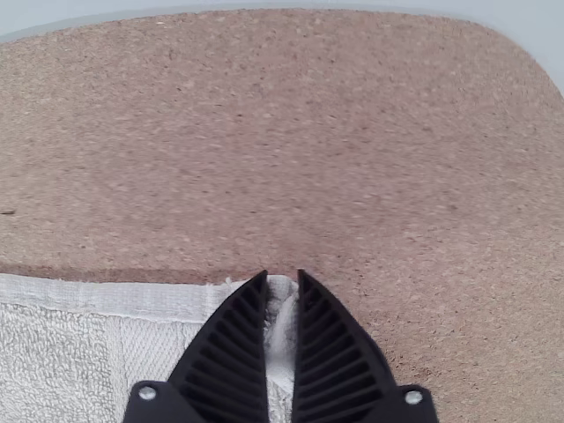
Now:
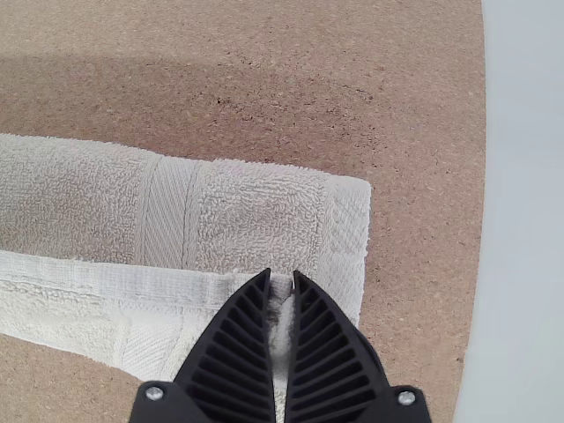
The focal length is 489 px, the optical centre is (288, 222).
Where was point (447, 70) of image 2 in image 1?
[528, 330]
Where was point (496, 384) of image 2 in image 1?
out of view
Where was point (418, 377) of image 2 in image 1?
out of view
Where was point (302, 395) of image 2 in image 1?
on the gripper
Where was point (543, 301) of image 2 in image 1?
out of view
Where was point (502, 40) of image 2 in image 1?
out of view
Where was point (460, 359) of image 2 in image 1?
out of view
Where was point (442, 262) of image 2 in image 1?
out of view
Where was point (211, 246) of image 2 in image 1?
out of view
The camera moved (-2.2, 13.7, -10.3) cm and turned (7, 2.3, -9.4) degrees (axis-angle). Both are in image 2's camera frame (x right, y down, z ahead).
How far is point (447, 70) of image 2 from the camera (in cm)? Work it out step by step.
Same point in image 1: (528, 330)
Lens distortion: too large to triangulate
Estimated depth ≈ 22.7 cm
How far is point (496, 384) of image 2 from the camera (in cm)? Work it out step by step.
Same point in image 1: out of view, so can't triangulate
Estimated depth ≈ 20.4 cm
